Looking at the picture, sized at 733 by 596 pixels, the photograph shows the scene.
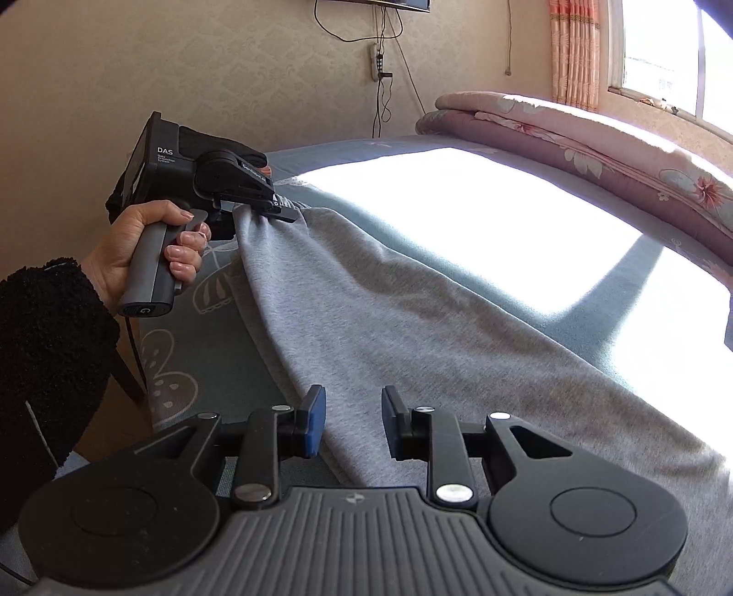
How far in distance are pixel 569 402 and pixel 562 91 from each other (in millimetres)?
2603

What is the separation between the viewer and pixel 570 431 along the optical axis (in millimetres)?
190

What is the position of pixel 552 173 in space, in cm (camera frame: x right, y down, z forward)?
(53.6, -38.3, 75.5)

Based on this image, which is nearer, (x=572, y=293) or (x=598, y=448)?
(x=598, y=448)

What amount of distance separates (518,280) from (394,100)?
164.4 centimetres

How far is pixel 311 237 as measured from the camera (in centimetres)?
40.6

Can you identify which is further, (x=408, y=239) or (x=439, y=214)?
(x=439, y=214)

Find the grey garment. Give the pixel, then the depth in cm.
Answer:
(412, 321), 30.4 cm

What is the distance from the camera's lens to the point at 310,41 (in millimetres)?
1194

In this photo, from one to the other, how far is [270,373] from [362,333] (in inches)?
3.39

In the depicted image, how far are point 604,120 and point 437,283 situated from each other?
36.03 inches

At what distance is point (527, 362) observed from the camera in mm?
249

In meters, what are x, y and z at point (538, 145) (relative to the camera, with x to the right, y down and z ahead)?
(0.568, -0.523, 0.848)

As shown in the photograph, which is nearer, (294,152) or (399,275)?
(399,275)

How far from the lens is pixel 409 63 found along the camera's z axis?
148.1cm

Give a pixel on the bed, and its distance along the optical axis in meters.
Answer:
(321, 165), 0.756 meters

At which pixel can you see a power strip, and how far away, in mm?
[376, 62], 1383 mm

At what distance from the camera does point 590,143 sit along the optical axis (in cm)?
71.5

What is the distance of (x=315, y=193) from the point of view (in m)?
0.60

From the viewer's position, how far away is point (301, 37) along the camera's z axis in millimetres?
1164

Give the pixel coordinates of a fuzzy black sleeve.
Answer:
(46, 344)

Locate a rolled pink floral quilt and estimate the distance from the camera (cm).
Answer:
[596,147], 70.3 cm
